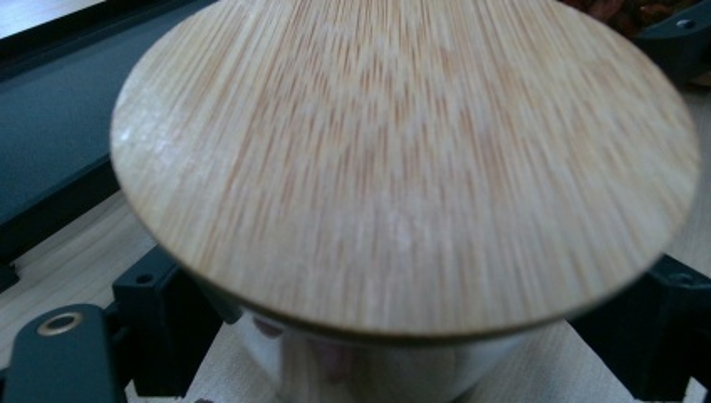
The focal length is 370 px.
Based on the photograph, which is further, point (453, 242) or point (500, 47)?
point (500, 47)

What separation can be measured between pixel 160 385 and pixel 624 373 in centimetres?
10.5

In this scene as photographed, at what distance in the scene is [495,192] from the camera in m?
0.052

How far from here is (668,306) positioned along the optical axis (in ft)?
0.236

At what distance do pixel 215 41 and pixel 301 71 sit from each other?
20 mm

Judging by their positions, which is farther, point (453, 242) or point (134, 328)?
point (134, 328)

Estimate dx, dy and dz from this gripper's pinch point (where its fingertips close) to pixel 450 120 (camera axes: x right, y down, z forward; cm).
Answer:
(0.6, -2.1, -5.4)

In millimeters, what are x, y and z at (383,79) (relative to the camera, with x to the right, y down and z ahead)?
(5, -22, 65)

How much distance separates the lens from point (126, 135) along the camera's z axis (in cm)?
5.6

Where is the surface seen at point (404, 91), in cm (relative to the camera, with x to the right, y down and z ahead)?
(0.9, -1.9, 6.3)

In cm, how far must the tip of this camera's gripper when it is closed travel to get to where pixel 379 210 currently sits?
6.4

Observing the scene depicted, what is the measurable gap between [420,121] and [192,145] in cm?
3.6

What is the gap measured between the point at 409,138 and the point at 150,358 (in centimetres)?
7.2

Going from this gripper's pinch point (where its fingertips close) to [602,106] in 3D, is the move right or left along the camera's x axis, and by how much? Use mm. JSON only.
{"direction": "right", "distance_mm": 33}

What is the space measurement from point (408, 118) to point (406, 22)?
0.096 ft

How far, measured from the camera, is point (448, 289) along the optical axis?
0.146 ft

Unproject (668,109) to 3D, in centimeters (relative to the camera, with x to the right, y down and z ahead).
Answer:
(5.4, -1.6, 6.3)

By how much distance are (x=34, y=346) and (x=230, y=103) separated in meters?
0.054

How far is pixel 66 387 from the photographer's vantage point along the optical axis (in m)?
0.054

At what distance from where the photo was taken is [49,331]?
0.066 m

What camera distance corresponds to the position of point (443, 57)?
0.069 meters

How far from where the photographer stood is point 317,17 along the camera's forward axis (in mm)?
76

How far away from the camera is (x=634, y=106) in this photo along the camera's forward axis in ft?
0.205

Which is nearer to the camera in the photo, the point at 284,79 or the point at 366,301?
the point at 366,301

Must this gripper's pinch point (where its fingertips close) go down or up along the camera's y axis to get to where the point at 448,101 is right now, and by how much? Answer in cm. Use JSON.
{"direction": "up", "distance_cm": 2.4}
